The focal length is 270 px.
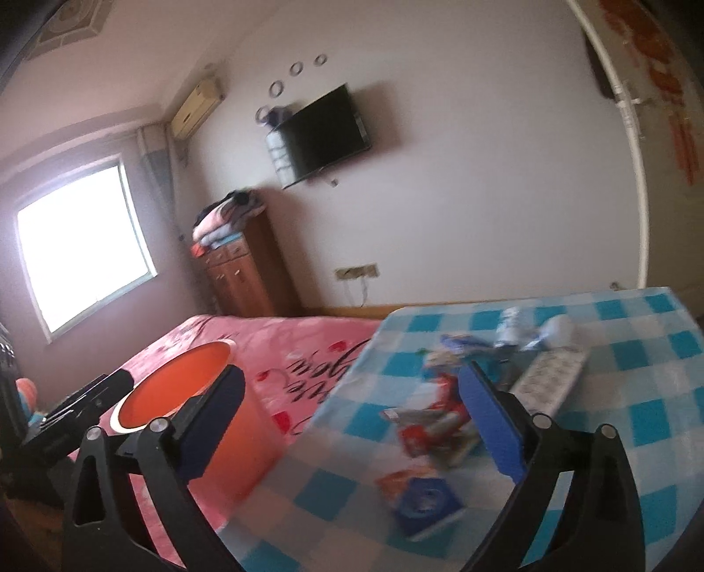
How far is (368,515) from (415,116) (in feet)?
4.921

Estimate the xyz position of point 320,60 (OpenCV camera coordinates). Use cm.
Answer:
(-20.8, -141.3, 120.2)

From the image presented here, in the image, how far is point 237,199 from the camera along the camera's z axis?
1.746 metres

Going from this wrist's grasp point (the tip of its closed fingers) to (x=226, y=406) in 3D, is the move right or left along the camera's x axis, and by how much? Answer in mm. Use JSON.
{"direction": "left", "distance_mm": 50}

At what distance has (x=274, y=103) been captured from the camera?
59.38 inches

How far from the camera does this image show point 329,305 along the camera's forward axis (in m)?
2.120

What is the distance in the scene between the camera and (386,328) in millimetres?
496

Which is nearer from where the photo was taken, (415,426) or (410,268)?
(415,426)

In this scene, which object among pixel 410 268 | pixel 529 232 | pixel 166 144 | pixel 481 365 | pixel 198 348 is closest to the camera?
pixel 481 365

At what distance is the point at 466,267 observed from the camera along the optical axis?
1413mm

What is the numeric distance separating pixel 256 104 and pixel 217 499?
2209 millimetres

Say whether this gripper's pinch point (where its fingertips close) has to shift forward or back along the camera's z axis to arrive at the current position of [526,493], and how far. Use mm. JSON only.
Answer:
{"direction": "back", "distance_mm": 90}

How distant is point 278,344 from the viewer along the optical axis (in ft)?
2.638

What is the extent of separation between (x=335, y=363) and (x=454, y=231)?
41.33 inches

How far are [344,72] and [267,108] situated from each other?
67.9 centimetres

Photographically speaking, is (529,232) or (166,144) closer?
(529,232)

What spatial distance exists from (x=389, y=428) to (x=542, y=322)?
0.276 metres

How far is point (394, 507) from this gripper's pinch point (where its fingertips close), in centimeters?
15.3

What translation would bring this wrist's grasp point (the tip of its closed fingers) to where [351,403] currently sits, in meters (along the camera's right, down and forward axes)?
(-0.005, 0.115, 0.215)

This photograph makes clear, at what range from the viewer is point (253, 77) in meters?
1.466

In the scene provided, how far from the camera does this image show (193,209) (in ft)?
7.845

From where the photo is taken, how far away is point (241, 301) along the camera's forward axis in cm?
223.1

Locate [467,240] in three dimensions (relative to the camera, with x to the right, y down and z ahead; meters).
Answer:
(0.599, -0.272, 1.340)

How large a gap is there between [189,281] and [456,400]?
2.814 m

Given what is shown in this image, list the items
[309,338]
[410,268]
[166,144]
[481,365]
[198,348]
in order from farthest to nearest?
[166,144]
[410,268]
[309,338]
[198,348]
[481,365]

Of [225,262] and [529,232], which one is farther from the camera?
[225,262]

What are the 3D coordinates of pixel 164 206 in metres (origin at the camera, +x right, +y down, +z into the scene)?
(-1.903, -0.852, 2.129)
